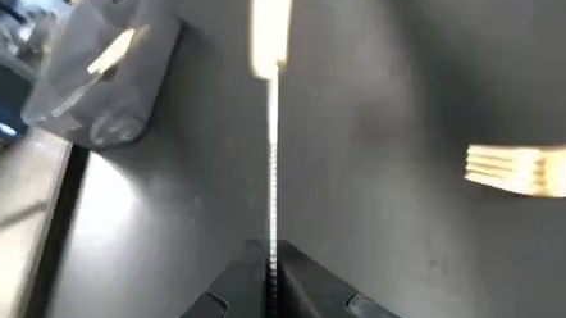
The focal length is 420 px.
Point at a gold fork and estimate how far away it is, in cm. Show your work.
Position in the image: (548, 171)
Edge pixels: (549, 148), (549, 196)
Size in the image = 196 - 148 = 48 px
Physical size ≈ 2.3 cm
Depth = focal length × physical size / size in the image = 420 × 2.3 / 48 = 20.1 cm
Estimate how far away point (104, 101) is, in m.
0.416
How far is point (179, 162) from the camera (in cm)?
38.8
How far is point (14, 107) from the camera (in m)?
3.070
